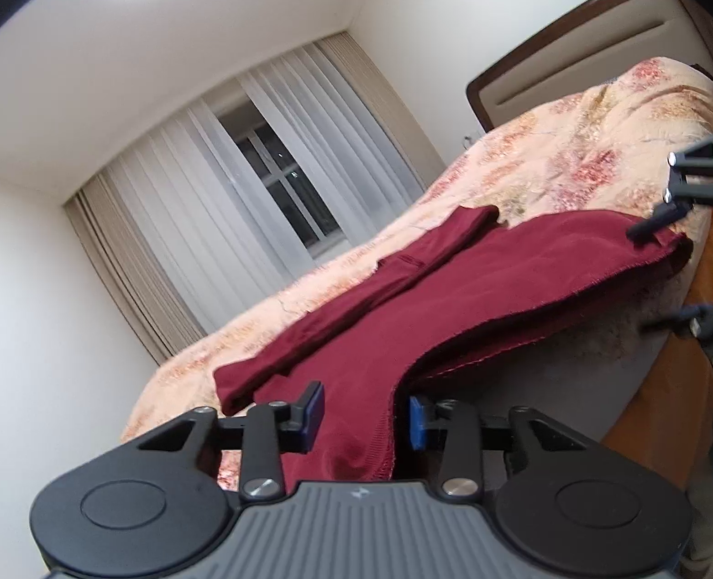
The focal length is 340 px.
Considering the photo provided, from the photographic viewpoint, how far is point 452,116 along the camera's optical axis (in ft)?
8.036

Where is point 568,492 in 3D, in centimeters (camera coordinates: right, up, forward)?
(4.2, -3.9, 4.8)

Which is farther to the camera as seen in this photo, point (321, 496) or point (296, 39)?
point (296, 39)

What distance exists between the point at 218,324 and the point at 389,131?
2312 mm

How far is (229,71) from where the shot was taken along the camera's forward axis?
2.414 meters

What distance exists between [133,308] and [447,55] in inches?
126.27

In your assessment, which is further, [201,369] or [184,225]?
[184,225]

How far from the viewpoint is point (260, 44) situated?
234.0cm

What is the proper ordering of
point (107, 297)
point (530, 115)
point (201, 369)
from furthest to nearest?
point (107, 297) → point (530, 115) → point (201, 369)

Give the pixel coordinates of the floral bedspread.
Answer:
(586, 142)

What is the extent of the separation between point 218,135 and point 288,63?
0.984 meters

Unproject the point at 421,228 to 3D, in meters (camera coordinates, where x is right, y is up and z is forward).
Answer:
(0.139, 0.133, 0.717)

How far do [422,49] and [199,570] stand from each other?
290.1cm

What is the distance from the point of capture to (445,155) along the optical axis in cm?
292.3

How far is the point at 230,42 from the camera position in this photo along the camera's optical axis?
2107mm

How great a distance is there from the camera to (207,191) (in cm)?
261.9

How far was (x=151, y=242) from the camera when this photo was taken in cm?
252.3

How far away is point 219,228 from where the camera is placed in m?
2.671
